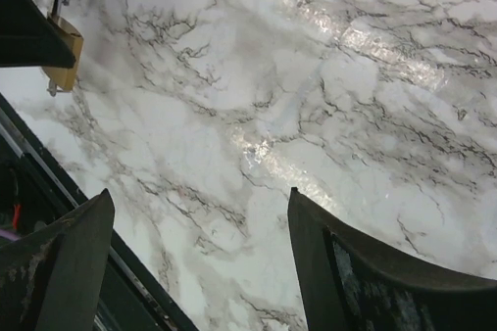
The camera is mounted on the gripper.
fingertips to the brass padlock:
253 mm
